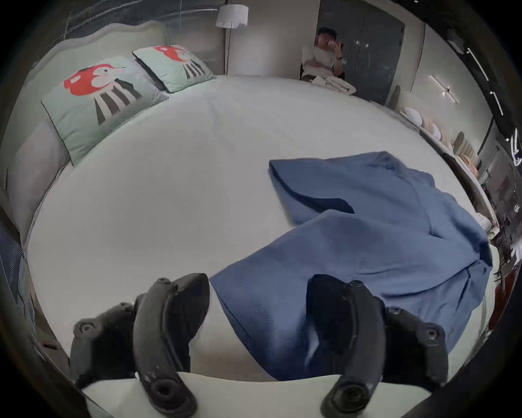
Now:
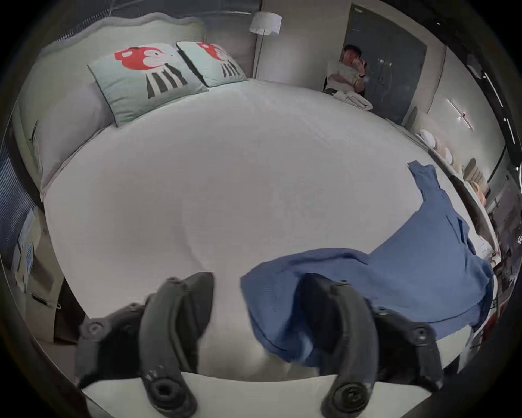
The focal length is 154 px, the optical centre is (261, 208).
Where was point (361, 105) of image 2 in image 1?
[343, 90]
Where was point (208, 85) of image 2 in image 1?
[170, 91]
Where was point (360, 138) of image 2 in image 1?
[351, 135]
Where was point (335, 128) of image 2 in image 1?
[318, 126]
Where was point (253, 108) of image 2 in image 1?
[213, 116]
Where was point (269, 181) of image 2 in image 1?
[221, 258]
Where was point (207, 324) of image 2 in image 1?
on the gripper
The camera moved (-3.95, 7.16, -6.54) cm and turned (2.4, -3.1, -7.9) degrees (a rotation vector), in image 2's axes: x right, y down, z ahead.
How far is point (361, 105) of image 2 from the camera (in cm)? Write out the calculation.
Same point in image 1: (343, 90)
Lens distortion: too large to triangulate
Depth: about 75.8 cm
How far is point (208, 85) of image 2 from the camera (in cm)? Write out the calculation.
Same point in image 1: (170, 91)
Lens distortion: too large to triangulate
Depth: about 60.6 cm
